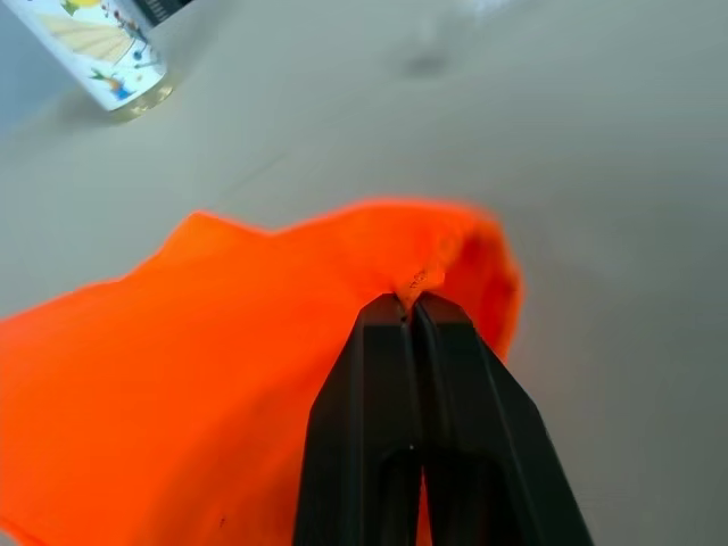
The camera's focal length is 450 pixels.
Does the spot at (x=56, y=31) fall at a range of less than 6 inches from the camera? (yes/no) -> No.
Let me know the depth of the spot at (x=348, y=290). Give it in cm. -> Close to 11.7 centimeters.
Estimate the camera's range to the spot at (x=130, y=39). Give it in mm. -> Around 321 millimeters.
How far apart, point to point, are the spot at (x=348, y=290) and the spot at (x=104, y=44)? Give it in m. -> They're about 0.321 meters apart.
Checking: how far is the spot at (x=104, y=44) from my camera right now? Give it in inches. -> It's roughly 12.6 inches from the lens.
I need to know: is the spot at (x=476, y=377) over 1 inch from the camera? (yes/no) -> Yes.
